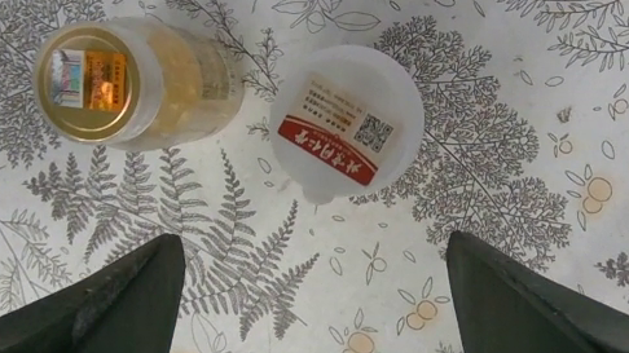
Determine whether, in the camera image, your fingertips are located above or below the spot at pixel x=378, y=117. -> below
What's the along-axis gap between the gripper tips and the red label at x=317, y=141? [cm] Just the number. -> 2.7
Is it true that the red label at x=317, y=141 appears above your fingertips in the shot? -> yes
